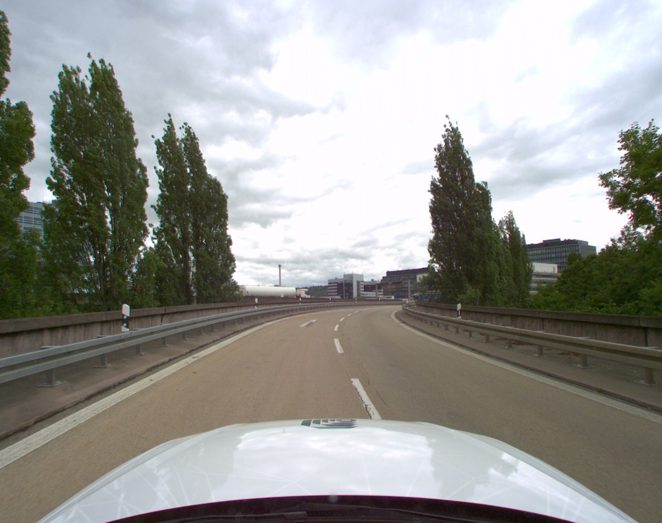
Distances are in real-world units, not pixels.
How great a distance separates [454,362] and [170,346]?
7.47 meters

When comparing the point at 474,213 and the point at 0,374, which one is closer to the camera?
the point at 0,374

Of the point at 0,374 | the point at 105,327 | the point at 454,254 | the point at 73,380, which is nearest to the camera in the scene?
the point at 0,374

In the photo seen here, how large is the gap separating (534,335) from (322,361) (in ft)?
16.8

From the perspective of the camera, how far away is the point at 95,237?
73.9ft

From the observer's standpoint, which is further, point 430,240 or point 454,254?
point 430,240

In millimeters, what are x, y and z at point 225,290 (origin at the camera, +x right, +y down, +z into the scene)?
(-9891, 2734, 30915)

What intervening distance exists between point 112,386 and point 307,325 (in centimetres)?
1205

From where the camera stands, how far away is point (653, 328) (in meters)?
6.53

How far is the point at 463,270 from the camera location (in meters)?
27.0

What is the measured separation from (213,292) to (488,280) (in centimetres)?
2287

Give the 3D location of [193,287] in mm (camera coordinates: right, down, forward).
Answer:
(-13388, 2490, 32140)

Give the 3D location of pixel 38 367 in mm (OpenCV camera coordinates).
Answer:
(-4038, 1449, 4431)

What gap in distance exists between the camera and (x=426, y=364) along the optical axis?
7.51 meters

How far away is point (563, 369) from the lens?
6.71m

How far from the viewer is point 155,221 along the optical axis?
2870cm

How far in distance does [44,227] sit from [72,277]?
4.19m

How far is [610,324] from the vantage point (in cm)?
745

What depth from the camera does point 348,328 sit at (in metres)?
15.9

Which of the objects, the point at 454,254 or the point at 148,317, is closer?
the point at 148,317

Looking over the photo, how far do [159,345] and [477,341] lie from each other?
9.85 meters

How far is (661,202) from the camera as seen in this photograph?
751 cm

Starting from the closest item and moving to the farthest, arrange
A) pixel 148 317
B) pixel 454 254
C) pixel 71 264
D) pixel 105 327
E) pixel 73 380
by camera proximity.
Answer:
pixel 73 380
pixel 105 327
pixel 148 317
pixel 71 264
pixel 454 254
